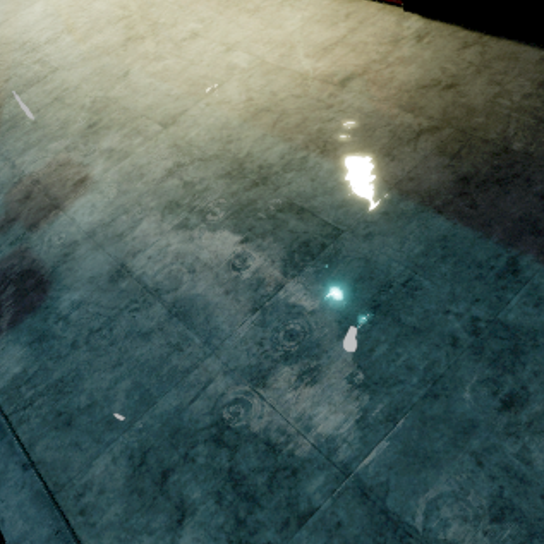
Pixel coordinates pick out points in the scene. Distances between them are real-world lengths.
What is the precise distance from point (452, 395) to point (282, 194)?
215cm

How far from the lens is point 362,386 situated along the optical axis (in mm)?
3066

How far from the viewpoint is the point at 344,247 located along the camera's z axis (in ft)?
12.5

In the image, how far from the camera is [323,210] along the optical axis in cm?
410

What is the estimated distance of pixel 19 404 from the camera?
12.5ft

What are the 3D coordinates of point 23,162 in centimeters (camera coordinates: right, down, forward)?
(-252, -110, 596)

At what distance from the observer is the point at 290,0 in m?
6.45

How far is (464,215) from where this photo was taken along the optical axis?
11.9 ft

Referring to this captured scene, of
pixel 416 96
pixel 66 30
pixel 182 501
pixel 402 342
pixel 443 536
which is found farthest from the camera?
pixel 66 30

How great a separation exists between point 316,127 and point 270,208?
96 centimetres

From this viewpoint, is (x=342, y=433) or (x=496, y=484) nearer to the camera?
(x=496, y=484)

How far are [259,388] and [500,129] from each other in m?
2.62

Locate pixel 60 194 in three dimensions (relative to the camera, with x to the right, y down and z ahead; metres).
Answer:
(-1.94, -0.69, 5.34)

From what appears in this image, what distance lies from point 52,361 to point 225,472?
1691 mm

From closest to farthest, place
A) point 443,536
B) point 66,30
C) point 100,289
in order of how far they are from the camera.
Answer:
point 443,536, point 100,289, point 66,30

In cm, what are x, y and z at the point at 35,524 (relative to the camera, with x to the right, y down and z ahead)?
(-135, 146, 316)

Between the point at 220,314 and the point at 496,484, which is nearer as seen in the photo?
the point at 496,484

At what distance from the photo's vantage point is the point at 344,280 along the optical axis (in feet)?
11.8

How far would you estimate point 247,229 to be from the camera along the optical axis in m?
4.23

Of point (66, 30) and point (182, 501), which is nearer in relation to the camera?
point (182, 501)

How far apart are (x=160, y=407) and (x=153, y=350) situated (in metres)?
0.45

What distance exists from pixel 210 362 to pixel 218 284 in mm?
654

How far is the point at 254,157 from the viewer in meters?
4.78
